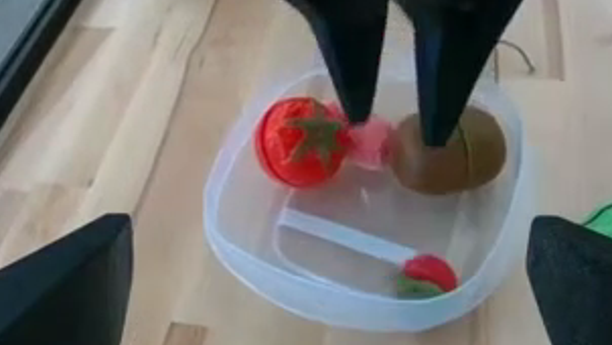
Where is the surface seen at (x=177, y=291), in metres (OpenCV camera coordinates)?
(-0.076, 0.069, 0.387)

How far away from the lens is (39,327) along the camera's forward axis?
2.86 inches

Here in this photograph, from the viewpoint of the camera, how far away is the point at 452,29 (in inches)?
10.34

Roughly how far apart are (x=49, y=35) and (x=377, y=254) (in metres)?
0.34

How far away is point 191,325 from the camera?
0.37 m

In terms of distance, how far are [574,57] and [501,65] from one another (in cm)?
5.0

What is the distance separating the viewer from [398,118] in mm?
446

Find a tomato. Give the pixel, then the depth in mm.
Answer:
(302, 139), 380 mm

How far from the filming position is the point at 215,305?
37.8 cm

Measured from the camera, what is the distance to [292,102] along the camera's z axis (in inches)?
15.40

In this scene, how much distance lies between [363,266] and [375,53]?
0.12m

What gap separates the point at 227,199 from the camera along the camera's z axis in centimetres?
39.0

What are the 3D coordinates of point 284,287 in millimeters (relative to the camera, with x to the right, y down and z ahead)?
(-11, 57, 334)

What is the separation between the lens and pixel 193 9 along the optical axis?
1.797 feet

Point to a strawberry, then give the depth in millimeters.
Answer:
(428,277), 342 millimeters

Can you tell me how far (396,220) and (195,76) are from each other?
19.8 centimetres

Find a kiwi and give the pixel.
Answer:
[454, 153]

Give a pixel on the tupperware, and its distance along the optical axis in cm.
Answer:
[250, 228], 40.3 cm

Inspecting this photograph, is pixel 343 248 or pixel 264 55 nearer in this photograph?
pixel 343 248

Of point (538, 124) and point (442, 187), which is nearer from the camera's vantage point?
point (442, 187)

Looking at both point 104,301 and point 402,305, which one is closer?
point 104,301
